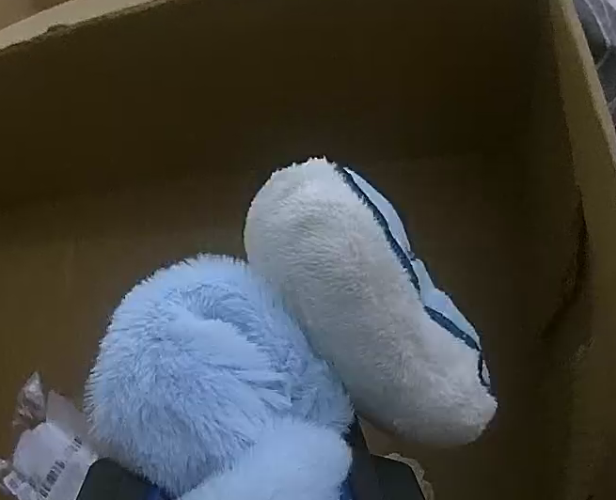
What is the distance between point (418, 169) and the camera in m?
0.233

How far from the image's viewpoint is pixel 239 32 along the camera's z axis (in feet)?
0.563

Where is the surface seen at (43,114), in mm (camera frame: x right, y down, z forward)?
(-103, -55, 207)

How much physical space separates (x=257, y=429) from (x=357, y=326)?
2.3cm

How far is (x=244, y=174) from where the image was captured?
251mm

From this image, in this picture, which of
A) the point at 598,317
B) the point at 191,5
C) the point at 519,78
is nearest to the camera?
the point at 598,317

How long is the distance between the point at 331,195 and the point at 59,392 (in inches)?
7.30

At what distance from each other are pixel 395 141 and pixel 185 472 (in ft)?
0.555

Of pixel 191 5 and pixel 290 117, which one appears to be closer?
pixel 191 5

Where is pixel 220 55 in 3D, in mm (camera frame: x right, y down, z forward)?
(-28, -64, 182)

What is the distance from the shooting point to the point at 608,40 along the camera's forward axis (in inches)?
7.89

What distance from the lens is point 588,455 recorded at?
0.135 m

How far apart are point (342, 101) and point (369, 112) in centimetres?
1.2

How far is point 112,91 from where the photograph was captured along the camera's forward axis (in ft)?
0.646

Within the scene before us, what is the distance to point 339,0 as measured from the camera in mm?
159

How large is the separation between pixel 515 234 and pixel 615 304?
0.320ft

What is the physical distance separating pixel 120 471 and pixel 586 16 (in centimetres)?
22.6

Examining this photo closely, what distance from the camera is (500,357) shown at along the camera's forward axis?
0.641ft

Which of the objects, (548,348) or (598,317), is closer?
(598,317)

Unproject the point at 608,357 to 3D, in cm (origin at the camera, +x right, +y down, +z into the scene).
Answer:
(7.1, 2.4, 12.2)

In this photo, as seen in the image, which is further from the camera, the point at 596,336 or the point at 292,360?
the point at 596,336

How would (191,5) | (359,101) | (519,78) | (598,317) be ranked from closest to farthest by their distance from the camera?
(598,317), (191,5), (519,78), (359,101)

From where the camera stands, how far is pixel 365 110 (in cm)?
20.8
